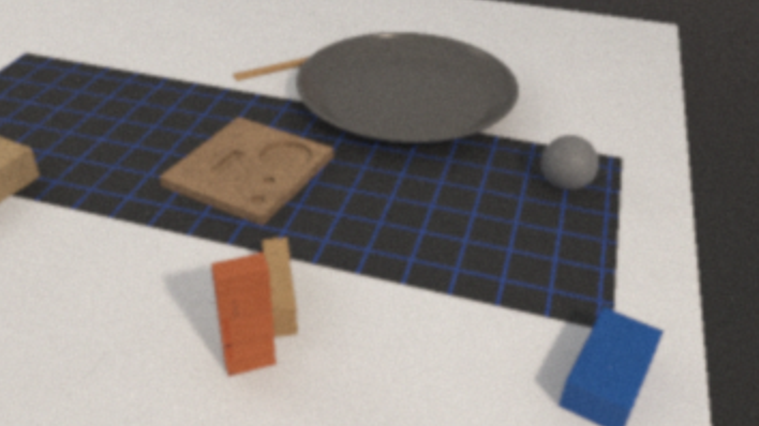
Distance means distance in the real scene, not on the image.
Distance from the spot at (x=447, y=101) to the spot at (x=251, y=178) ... 208 millimeters
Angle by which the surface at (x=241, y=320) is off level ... 90°
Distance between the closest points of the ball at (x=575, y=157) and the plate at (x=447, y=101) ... 54 millimeters
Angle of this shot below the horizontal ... 39°
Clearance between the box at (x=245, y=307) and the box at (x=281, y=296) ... 8 millimeters
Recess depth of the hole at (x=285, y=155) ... 6 millimeters
